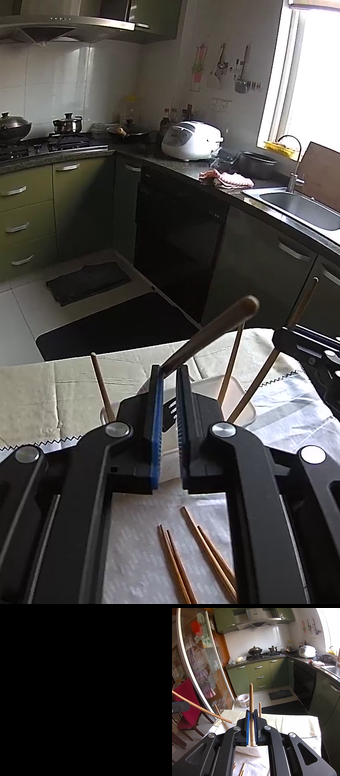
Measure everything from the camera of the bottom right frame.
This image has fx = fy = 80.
Distance between the white container seen at (251, 750) and the red chair seen at (190, 715) please 1085 mm
At what distance from the camera does the white container seen at (251, 750) appear? 174 mm
Depth order question: does the upright wooden chopstick seen at (251, 698) come after the red chair seen at (190, 715) going away from the camera? Return a boolean. false
Depth of the surface at (275, 633) from the viewer? 1622 mm
